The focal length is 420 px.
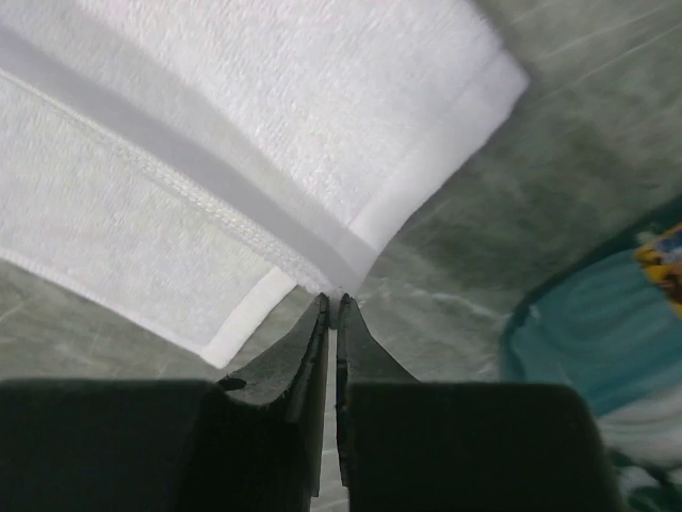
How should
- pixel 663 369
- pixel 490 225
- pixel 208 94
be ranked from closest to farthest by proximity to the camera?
pixel 663 369 → pixel 208 94 → pixel 490 225

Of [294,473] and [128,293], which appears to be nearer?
[294,473]

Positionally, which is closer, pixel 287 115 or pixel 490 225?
pixel 287 115

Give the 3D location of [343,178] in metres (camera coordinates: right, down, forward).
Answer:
(-0.003, -0.033, 0.181)

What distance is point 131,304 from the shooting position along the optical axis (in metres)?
0.229

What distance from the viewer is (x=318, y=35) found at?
150 mm

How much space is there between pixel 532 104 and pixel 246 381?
14.8cm

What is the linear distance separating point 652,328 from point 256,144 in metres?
0.162

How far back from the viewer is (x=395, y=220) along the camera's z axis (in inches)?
7.52

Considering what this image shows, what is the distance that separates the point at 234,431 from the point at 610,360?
0.146m

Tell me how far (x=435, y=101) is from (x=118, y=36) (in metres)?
0.121

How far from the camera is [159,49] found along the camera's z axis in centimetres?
15.5

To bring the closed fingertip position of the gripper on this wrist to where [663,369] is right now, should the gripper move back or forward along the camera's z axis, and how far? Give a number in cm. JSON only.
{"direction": "back", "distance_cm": 2.0}

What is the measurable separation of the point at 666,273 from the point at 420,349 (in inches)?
5.00

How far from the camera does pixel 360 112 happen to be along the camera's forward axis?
0.165 m

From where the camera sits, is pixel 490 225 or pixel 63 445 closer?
pixel 63 445

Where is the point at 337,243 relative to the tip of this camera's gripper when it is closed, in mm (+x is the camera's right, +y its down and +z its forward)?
(0, -23, 47)

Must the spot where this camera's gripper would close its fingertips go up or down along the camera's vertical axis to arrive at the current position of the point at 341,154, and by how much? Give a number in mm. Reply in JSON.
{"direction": "up", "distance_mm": 60}

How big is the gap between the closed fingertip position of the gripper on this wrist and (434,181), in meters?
0.072

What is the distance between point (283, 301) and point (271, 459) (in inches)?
6.70

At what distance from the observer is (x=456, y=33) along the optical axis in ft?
0.486

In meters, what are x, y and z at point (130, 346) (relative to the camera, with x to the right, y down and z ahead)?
(-0.131, 0.055, 0.249)

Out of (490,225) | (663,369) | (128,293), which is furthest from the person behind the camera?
(128,293)

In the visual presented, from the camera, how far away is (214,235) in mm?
202

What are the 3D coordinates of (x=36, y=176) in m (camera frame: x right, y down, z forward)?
(-0.140, -0.035, 0.186)

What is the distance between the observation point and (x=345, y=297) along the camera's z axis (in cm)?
14.2

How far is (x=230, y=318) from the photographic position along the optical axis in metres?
0.233
